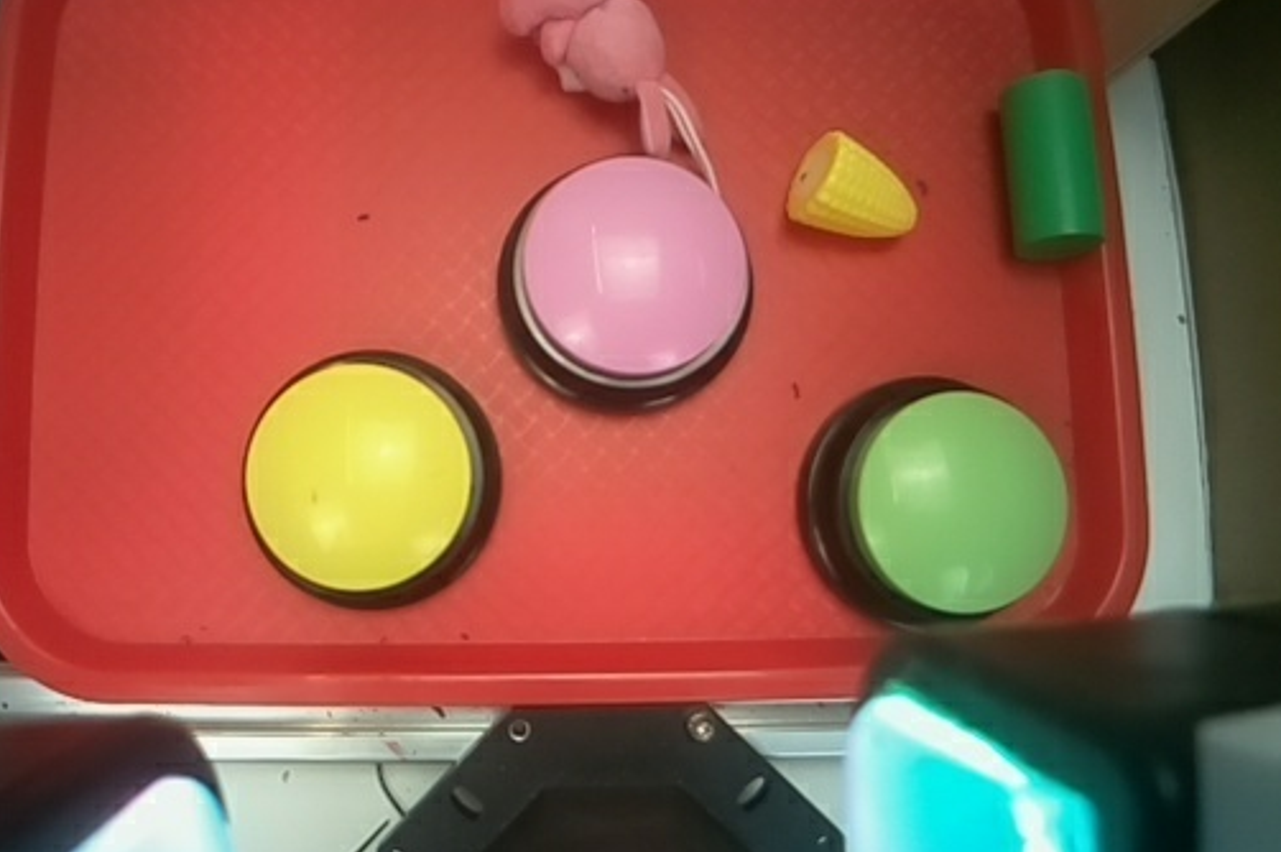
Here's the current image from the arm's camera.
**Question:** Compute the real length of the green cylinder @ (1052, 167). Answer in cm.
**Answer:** 6.5 centimetres

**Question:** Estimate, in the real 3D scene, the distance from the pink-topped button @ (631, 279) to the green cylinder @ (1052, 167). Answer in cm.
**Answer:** 15.5 centimetres

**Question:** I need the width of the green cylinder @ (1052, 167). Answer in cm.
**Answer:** 3.0 centimetres

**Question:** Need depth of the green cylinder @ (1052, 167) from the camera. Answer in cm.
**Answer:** 27.8 centimetres

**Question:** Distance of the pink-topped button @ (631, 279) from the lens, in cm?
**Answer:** 25.8 centimetres

